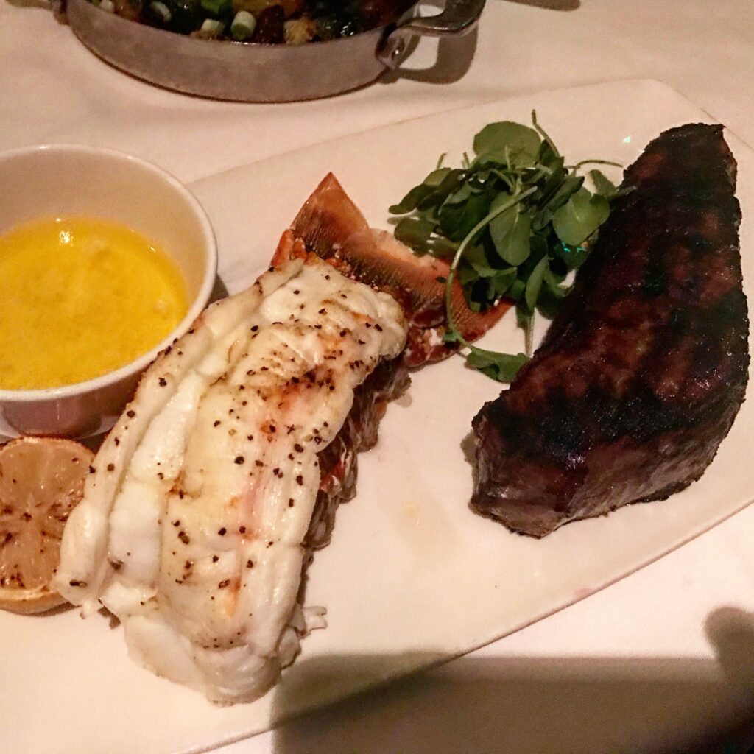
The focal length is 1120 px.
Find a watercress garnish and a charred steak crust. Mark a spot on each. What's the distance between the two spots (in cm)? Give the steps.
Watercress garnish: at (505, 227), depth ≈ 41.1 cm
Charred steak crust: at (629, 353), depth ≈ 36.4 cm
Gap across the image ≈ 5.9 cm
Depth gap = 41.1 − 36.4 = 4.7 cm
Total distance = √(gap across the image² + depth gap²) = √(5.9² + 4.7²) = 7.5 cm
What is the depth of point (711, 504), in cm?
36.6
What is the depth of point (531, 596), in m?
0.34
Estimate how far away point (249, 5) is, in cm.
47.2
